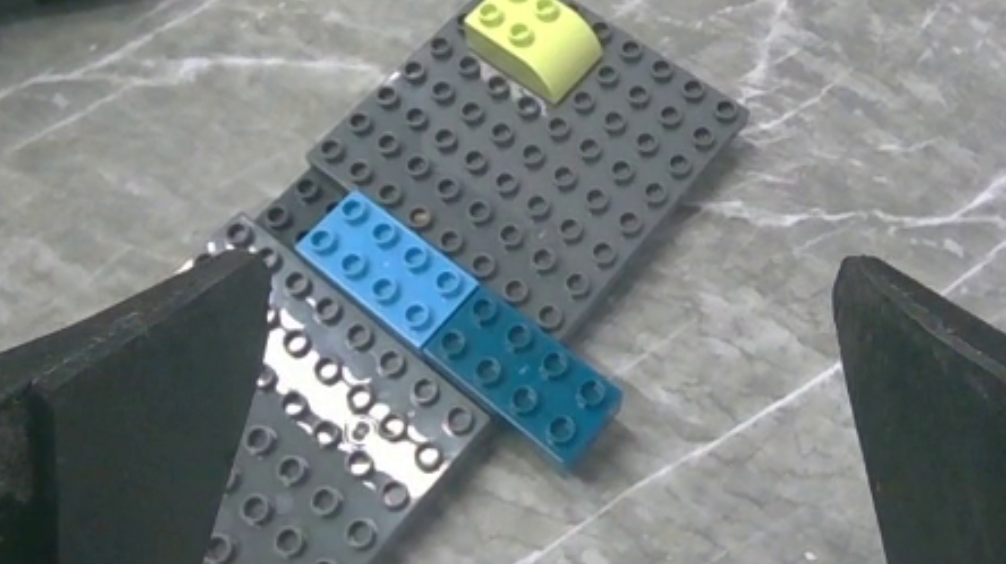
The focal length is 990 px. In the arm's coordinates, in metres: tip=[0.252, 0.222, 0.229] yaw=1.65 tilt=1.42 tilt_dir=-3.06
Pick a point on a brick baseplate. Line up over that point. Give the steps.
Brick baseplate: at (535, 148)
Where the gripper would land: (573, 546)
Offset right in the image ≈ -0.017 m
Offset up in the image ≈ 0.146 m
Image right, in the arm's axes = (cos(yaw), sin(yaw)) = (cos(1.65), sin(1.65)) = (-0.079, 0.997)
Image up, in the arm's axes = (-sin(yaw), cos(yaw)) = (-0.997, -0.079)
Move = offset right × image right + offset up × image up = -0.017 × (-0.079, 0.997) + 0.146 × (-0.997, -0.079) = (-0.144, -0.028) m
Goal = tip + move = (0.252, 0.222) + (-0.144, -0.028) = (0.108, 0.194) m
Distance to move = √((-0.144)² + (-0.028)²) = 0.147 m
Lined up before moving (within 0.02 m)? 0.147 ≥ 0.02, so no
